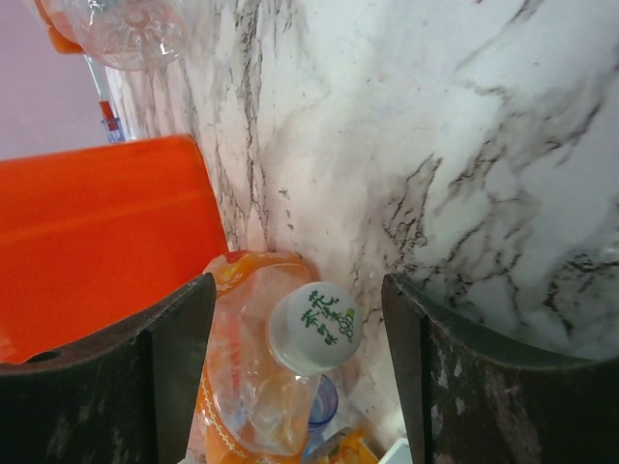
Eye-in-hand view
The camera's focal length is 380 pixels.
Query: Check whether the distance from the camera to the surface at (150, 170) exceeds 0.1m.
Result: Yep.
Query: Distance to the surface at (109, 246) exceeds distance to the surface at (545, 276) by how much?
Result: 0.162m.
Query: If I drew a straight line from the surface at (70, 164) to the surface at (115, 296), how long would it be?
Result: 0.094m.
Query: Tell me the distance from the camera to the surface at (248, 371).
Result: 0.157m.
